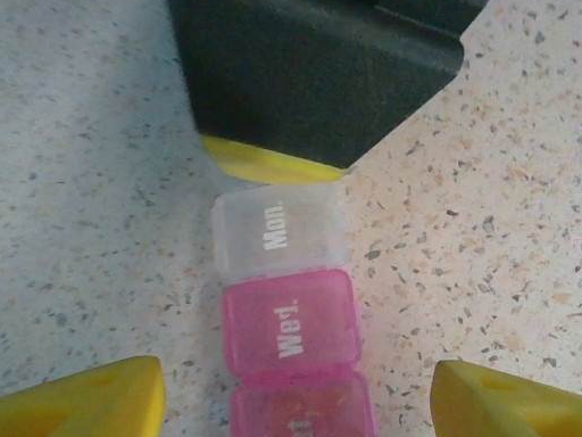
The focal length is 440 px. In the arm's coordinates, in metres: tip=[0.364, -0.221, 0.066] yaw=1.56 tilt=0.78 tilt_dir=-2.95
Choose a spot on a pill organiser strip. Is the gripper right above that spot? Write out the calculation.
Pill organiser strip: pixel (289, 324)
Going straight down, the gripper lands at: (318, 377)
Gap right in the image: about -0.008 m
Gap up in the image: about 0.014 m
Image right, in the arm's axes = (cos(yaw), sin(yaw)) = (cos(1.56), sin(1.56)) = (0.011, 1.000)
Image up, in the arm's axes = (-sin(yaw), cos(yaw)) = (-1.000, 0.011)
Move = gap right * image right + gap up * image up = -0.008 * (0.011, 1.000) + 0.014 * (-1.000, 0.011) = (-0.014, -0.008) m
Goal = tip + move = (0.364, -0.221) + (-0.014, -0.008) = (0.350, -0.229) m
Length of the move = sqrt((-0.014)^2 + (-0.008)^2) = 0.016 m
Lined up (within 0.02 m)? 0.016 < 0.02, so yes
